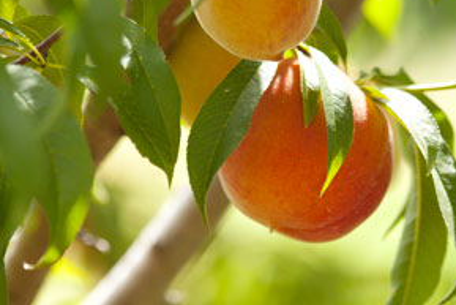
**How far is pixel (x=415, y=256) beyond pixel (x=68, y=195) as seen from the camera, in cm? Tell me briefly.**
Roughly 18.2 centimetres.

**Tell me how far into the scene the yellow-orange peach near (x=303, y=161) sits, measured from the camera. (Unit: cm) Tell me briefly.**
68.5 centimetres or so.

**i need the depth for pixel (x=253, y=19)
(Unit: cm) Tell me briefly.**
Roughly 65.2 centimetres.

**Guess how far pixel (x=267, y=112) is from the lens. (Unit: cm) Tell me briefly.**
That's 69.1 centimetres.

